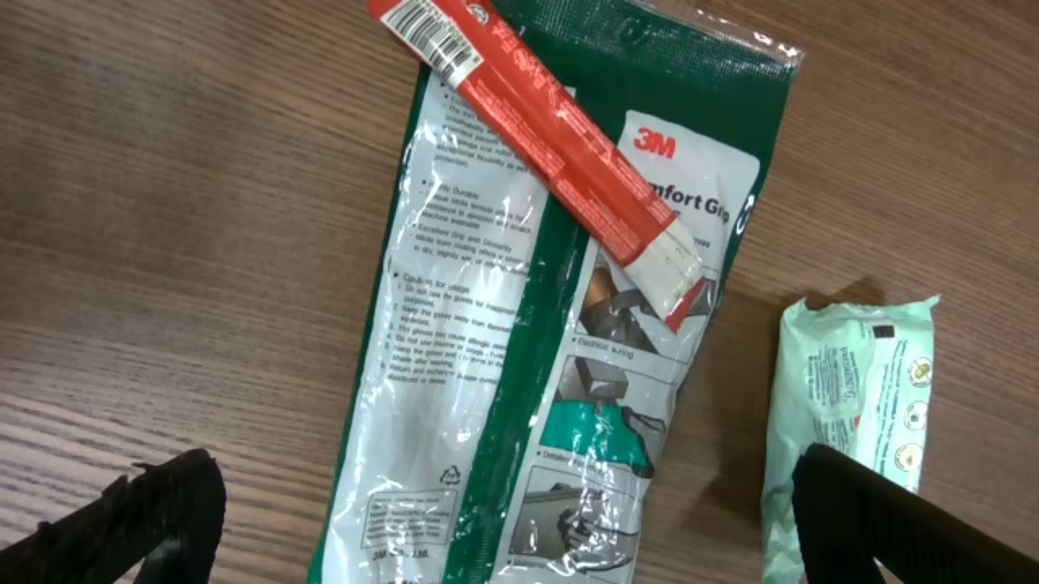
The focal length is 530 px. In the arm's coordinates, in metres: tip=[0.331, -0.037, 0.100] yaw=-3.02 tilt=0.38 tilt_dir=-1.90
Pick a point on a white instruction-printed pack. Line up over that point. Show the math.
White instruction-printed pack: at (525, 364)
Where the gripper would land: (470, 352)
Error right in the image ≈ 0.020 m
Error up in the image ≈ -0.006 m
Image right, in the arm's axes = (cos(yaw), sin(yaw)) = (cos(-3.02), sin(-3.02)) = (-0.993, -0.121)
Image up, in the arm's axes = (-sin(yaw), cos(yaw)) = (0.121, -0.993)
Move = error right × image right + error up × image up = 0.020 × (-0.993, -0.121) + (-0.006) × (0.121, -0.993) = (-0.021, 0.004) m
New position = tip + move = (0.331, -0.037) + (-0.021, 0.004) = (0.310, -0.033) m
Distance to move = √((-0.021)² + 0.004²) = 0.021 m
Lined up already (within 0.02 m)? 0.021 ≥ 0.02, so no
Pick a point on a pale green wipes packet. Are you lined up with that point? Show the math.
Pale green wipes packet: at (856, 349)
Where the gripper would land: (470, 352)
Error right in the image ≈ 0.150 m
Error up in the image ≈ -0.001 m
Image right, in the arm's axes = (cos(yaw), sin(yaw)) = (cos(-3.02), sin(-3.02)) = (-0.993, -0.121)
Image up, in the arm's axes = (-sin(yaw), cos(yaw)) = (0.121, -0.993)
Move = error right × image right + error up × image up = 0.150 × (-0.993, -0.121) + (-0.001) × (0.121, -0.993) = (-0.149, -0.017) m
New position = tip + move = (0.331, -0.037) + (-0.149, -0.017) = (0.182, -0.054) m
Distance to move = √((-0.149)² + (-0.017)²) = 0.150 m
Lined up (within 0.02 m)? 0.150 ≥ 0.02, so no
